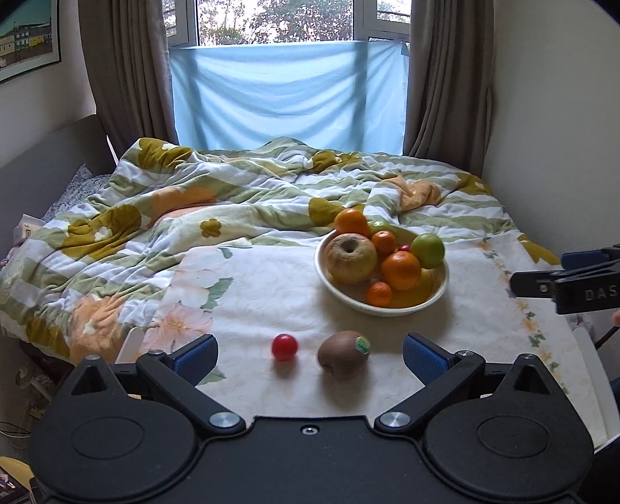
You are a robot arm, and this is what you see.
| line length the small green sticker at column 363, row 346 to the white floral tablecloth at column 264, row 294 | 16.5 centimetres. |
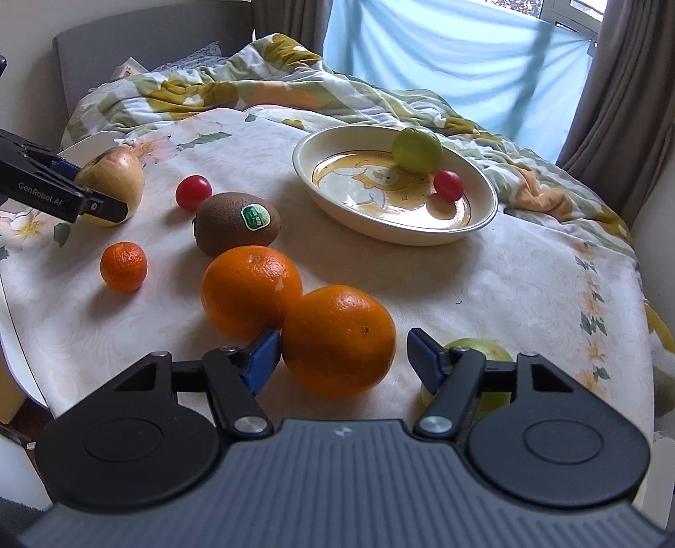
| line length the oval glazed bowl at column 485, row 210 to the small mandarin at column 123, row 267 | 28.9 centimetres. |
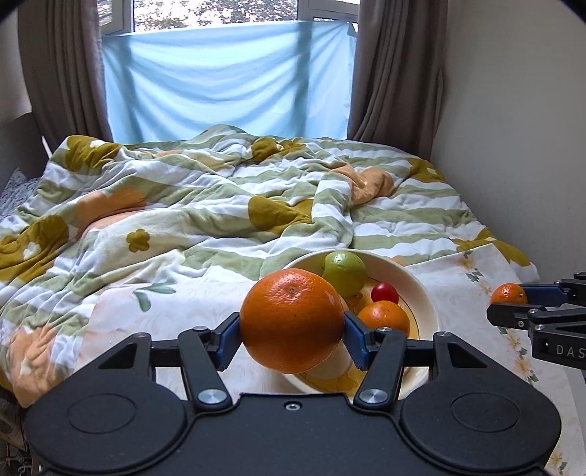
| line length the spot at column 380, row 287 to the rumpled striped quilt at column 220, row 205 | 51.5 centimetres. |
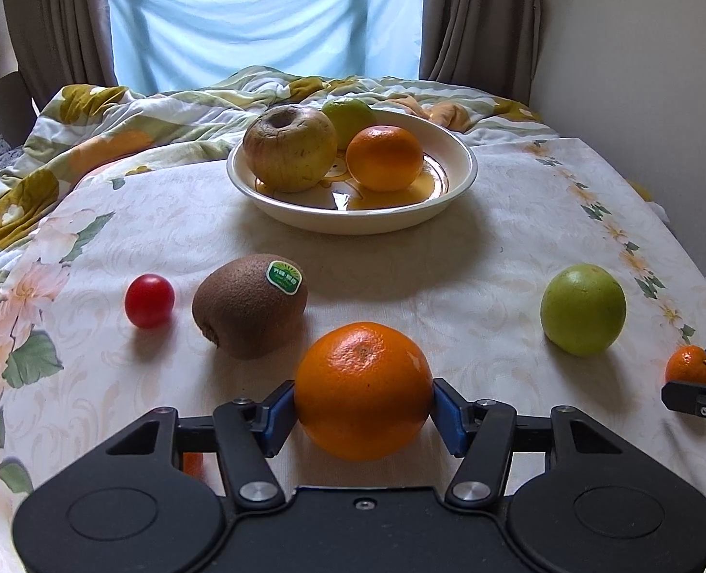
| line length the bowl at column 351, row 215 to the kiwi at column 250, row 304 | 8.1 centimetres. |
